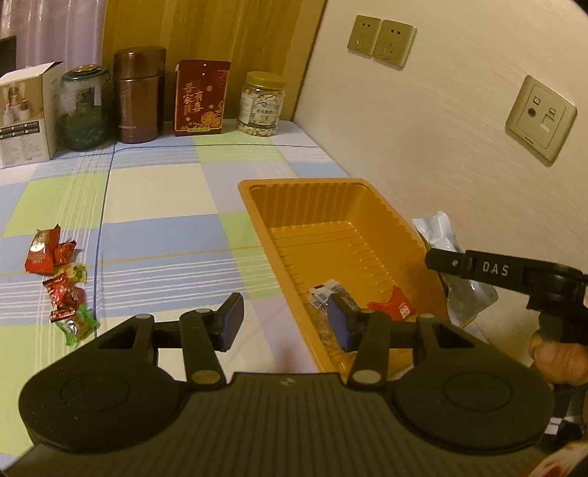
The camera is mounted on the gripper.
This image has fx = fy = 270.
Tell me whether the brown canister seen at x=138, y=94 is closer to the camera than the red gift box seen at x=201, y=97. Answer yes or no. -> Yes
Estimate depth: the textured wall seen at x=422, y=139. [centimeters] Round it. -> 39
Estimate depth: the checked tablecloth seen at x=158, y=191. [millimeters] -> 391
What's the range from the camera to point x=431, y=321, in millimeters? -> 85
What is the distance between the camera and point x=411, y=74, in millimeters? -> 371
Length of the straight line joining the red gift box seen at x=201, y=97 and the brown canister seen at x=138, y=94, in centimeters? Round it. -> 13
